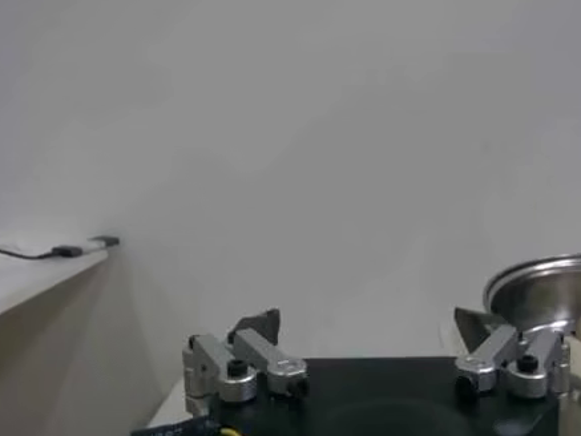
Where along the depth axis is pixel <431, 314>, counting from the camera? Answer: ~64.1 centimeters
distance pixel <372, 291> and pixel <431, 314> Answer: ~9.6 centimeters
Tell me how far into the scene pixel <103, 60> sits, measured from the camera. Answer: ~63.0 centimeters
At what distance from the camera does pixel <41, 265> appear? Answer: ~59.4 centimeters
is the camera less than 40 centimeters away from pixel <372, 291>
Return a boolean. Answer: False
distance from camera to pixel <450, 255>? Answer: ~61.6 centimeters
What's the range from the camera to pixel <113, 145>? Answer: ~65.5 centimeters
